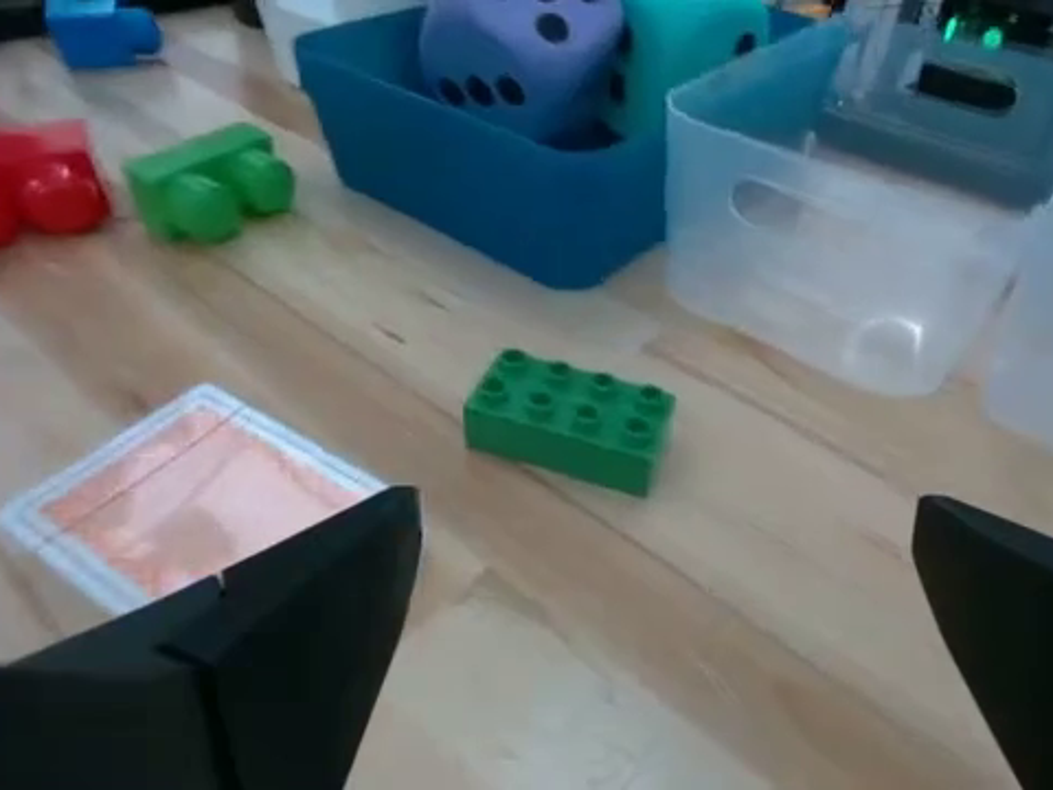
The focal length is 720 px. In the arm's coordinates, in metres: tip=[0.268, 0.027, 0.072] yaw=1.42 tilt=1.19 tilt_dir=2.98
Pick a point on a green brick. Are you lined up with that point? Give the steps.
Green brick: at (569, 418)
Where the gripper would land, going straight down: (636, 764)
Offset right in the image ≈ -0.021 m
Offset up in the image ≈ 0.100 m
Image right, in the arm's axes = (cos(yaw), sin(yaw)) = (cos(1.42), sin(1.42)) = (0.150, 0.989)
Image up, in the arm's axes = (-sin(yaw), cos(yaw)) = (-0.989, 0.150)
Move = offset right × image right + offset up × image up = -0.021 × (0.150, 0.989) + 0.100 × (-0.989, 0.150) = (-0.102, -0.006) m
Goal = tip + move = (0.268, 0.027) + (-0.102, -0.006) = (0.166, 0.021) m
Length of the move = √((-0.102)² + (-0.006)²) = 0.102 m
Lined up (within 0.02 m)? 0.102 ≥ 0.02, so no
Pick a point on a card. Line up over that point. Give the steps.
Card: at (187, 494)
Where the gripper would land, going straight down: (636, 764)
Offset right in the image ≈ -0.126 m
Offset up in the image ≈ 0.062 m
Image right, in the arm's axes = (cos(yaw), sin(yaw)) = (cos(1.42), sin(1.42)) = (0.150, 0.989)
Image up, in the arm's axes = (-sin(yaw), cos(yaw)) = (-0.989, 0.150)
Move = offset right × image right + offset up × image up = -0.126 × (0.150, 0.989) + 0.062 × (-0.989, 0.150) = (-0.080, -0.115) m
Goal = tip + move = (0.268, 0.027) + (-0.080, -0.115) = (0.188, -0.088) m
Length of the move = √((-0.080)² + (-0.115)²) = 0.140 m
Lined up already (within 0.02 m)? 0.140 ≥ 0.02, so no
